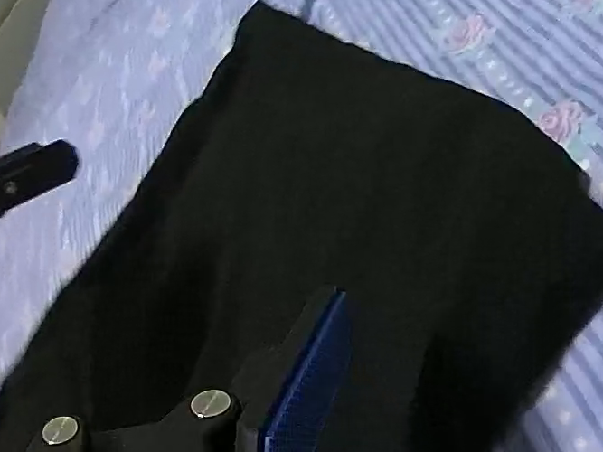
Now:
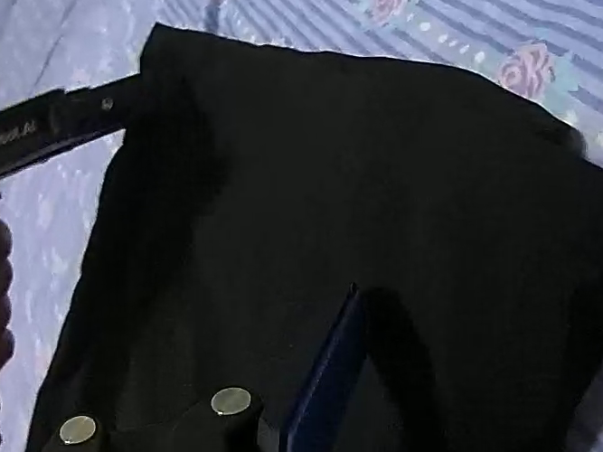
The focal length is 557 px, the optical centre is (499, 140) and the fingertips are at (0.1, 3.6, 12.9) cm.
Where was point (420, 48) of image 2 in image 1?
[483, 81]
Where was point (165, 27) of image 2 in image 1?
[263, 3]
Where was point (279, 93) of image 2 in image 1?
[350, 87]
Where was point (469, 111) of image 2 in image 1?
[503, 137]
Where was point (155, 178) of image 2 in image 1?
[217, 136]
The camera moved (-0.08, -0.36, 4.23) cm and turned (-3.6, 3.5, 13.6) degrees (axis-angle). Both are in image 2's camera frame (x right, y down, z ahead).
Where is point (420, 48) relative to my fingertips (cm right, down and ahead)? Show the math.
Match in image 1: (483, 81)
Lens distortion: too large to triangulate
Depth by eye: about 17.6 cm
Right of the camera = (x - centre x) * depth / focal length = (420 - 499) * 17.6 / 557 = -2.5 cm
Down from the camera = (y - centre y) * depth / focal length = (48 - 140) * 17.6 / 557 = -2.9 cm
From the fingertips = (right, down, depth) - fingertips = (-2.5, -2.9, 17.6) - (0.1, 3.6, 12.9) = (-2.6, -6.5, 4.7) cm
Between the fingers? no
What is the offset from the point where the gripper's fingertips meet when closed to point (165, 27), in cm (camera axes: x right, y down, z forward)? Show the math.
Match in image 1: (263, 3)
Lens distortion: too large to triangulate
Depth by eye: about 25.2 cm
Right of the camera: about -17.6 cm
Down from the camera: about -6.0 cm
From the fingertips = (right, down, depth) - fingertips = (-17.6, -6.0, 25.2) - (0.1, 3.6, 12.9) = (-17.7, -9.6, 12.3) cm
Between the fingers? no
